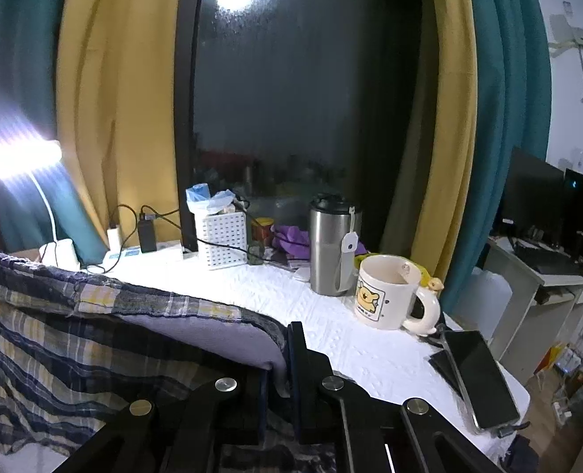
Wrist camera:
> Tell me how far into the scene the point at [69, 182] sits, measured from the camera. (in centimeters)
about 39.7 cm
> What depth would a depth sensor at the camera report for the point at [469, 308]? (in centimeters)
about 82.3 cm
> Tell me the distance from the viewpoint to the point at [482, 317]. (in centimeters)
about 79.7 cm
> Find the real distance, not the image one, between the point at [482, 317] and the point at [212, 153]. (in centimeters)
about 103.0 cm
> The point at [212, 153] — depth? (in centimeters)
about 58.1 cm
